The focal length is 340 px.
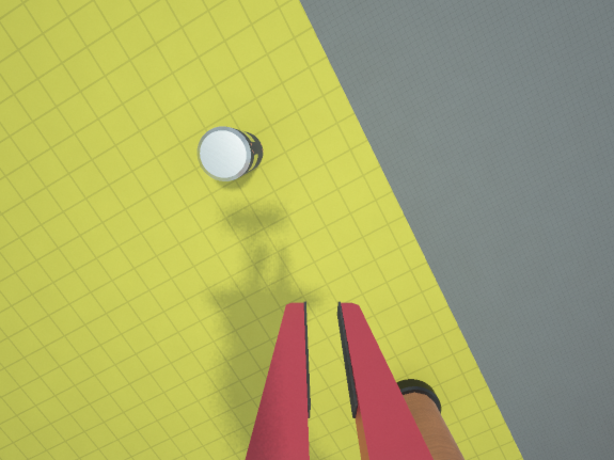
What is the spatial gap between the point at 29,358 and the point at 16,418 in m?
0.120

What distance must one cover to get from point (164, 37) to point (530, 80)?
1093 millimetres

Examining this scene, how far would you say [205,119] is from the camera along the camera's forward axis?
43.8 cm

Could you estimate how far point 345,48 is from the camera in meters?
1.004

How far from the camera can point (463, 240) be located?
1167 mm

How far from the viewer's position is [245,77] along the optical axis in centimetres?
42.7

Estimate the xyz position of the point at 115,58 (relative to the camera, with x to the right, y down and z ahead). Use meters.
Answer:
(-0.246, -0.221, 0.416)

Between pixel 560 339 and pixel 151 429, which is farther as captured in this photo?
pixel 560 339

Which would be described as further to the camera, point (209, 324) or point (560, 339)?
point (560, 339)

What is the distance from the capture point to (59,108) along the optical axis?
429 mm

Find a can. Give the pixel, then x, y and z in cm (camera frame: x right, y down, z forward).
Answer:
[229, 153], at (-7.6, -7.5, 32.1)

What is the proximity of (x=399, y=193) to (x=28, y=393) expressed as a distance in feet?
3.381

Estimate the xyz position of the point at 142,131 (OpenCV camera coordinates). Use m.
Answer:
(-0.221, -0.132, 0.440)

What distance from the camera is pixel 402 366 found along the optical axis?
54.0cm

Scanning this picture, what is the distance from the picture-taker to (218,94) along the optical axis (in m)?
0.431

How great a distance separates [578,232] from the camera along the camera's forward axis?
1.172m

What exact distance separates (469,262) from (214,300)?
978 millimetres

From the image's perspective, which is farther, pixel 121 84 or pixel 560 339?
pixel 560 339
